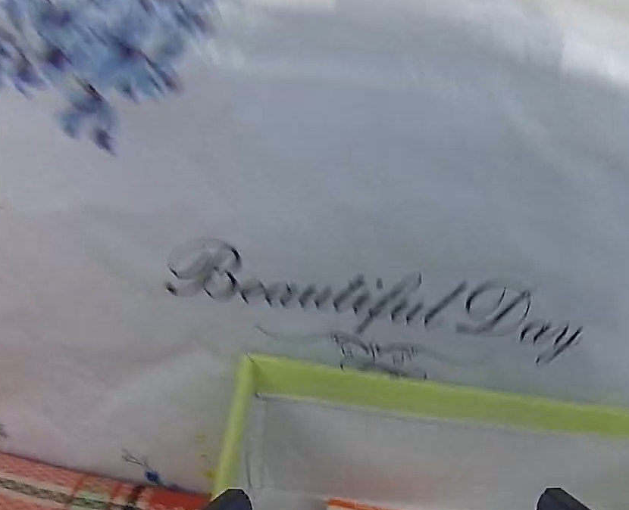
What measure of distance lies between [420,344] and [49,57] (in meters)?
0.175

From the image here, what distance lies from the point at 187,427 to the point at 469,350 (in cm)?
13.1

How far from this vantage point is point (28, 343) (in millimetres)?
223

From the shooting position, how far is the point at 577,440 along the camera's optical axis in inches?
9.03

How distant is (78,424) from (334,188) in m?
0.170

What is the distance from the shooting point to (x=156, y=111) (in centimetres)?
17.7

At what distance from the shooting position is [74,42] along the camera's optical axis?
0.546 feet

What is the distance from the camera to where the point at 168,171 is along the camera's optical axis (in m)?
0.186

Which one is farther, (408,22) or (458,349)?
(458,349)

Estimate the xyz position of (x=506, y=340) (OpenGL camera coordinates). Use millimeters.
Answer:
(76, -33, -213)

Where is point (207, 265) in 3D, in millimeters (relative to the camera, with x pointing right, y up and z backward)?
(-39, -3, -203)

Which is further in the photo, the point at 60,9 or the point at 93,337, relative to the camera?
the point at 93,337

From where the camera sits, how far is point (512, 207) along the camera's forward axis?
18.8 centimetres

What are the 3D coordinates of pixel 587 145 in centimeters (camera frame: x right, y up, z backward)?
(9.2, 4.1, -17.7)

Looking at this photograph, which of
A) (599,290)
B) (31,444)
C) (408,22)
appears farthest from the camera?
(31,444)

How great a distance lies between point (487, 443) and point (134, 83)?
0.673 ft

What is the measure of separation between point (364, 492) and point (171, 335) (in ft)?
0.394

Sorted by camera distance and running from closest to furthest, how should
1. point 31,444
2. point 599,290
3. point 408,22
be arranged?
point 408,22
point 599,290
point 31,444

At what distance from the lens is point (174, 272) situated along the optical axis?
0.205m

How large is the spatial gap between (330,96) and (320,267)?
63mm

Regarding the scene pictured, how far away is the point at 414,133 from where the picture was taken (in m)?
0.176

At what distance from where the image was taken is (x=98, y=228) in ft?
0.644

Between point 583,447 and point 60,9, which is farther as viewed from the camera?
point 583,447
